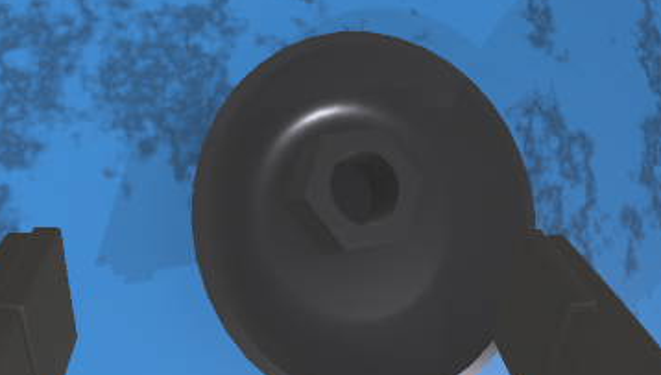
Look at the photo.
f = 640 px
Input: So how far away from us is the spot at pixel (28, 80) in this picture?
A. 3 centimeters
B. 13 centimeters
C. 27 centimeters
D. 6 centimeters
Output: B
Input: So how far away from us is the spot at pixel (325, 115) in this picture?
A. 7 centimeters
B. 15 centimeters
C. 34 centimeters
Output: B
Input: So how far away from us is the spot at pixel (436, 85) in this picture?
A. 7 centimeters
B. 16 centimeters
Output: B
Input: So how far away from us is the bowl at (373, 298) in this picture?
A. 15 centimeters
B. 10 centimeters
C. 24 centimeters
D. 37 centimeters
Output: A
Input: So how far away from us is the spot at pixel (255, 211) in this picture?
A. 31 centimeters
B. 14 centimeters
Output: B
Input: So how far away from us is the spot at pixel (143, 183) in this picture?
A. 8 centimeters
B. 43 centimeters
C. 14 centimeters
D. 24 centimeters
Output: C
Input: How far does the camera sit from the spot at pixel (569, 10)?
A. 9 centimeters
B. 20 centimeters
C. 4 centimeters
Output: B
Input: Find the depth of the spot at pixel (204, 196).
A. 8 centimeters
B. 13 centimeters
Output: B
